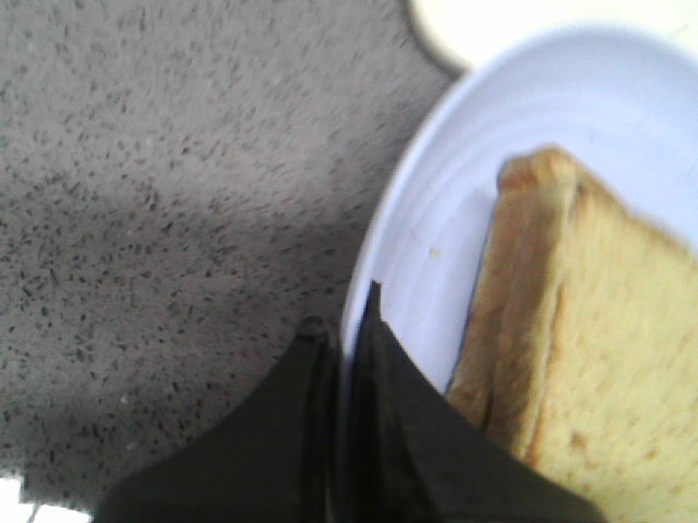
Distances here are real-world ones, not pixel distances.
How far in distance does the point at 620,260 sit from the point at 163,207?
145 millimetres

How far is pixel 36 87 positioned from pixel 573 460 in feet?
0.65

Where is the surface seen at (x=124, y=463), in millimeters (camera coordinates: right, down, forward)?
(-64, 65, 154)

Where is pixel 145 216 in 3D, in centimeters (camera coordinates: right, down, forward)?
(-6.5, -0.7, 17.2)

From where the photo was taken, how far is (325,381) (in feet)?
0.34

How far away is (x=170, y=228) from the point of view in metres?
0.17

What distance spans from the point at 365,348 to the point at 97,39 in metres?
0.14

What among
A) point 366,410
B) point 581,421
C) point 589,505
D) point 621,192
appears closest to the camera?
point 589,505

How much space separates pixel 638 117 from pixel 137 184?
18.3cm

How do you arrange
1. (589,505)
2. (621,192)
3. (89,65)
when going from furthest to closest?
(621,192) → (89,65) → (589,505)

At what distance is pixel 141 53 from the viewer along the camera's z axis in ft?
0.60

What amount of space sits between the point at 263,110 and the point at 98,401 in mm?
107

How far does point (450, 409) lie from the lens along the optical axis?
0.08 meters

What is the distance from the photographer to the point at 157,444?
0.516 ft

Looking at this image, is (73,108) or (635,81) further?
(635,81)

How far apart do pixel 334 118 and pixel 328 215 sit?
0.123 ft

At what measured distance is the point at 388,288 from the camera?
0.16 metres

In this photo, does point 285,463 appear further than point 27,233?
No

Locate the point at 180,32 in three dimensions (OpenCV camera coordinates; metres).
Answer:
(-0.059, -0.072, 0.189)

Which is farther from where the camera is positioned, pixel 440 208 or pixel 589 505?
pixel 440 208

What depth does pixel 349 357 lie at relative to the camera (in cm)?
11.5

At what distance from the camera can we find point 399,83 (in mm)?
208

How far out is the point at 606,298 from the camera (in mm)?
163
